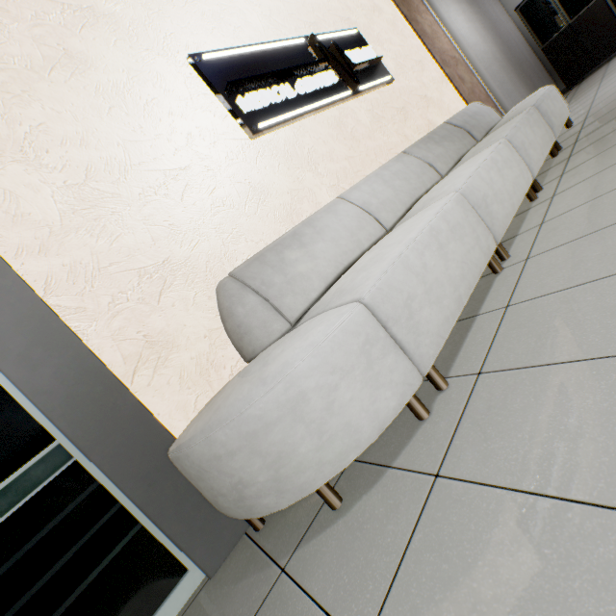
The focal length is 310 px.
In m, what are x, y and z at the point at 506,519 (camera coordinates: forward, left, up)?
(0.80, -0.51, -0.55)

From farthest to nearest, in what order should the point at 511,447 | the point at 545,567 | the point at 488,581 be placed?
the point at 511,447
the point at 488,581
the point at 545,567

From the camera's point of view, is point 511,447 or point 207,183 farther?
point 207,183

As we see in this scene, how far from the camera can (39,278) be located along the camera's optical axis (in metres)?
1.51

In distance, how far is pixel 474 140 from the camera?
12.4 feet

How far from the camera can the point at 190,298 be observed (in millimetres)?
1831

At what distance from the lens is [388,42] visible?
4.08 meters

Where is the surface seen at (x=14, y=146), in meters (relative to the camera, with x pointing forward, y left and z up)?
(1.63, 1.55, 0.85)

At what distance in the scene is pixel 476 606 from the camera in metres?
0.69

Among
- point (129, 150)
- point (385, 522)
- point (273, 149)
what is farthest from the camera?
point (273, 149)

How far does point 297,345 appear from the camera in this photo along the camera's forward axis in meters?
1.21

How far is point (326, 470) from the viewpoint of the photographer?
1.16m

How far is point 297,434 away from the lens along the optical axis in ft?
3.70

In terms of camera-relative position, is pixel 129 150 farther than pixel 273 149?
No

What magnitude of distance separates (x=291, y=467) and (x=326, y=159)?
101 inches

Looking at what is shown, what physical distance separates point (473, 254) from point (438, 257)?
33cm

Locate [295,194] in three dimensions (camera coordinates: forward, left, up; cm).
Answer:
(248, 10, 91)

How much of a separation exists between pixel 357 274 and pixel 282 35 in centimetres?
294

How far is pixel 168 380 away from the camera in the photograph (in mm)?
1647

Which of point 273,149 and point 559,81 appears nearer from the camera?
point 273,149

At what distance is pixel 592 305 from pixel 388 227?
1.46m

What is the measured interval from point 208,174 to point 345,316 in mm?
1575

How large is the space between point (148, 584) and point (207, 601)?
1.00 ft
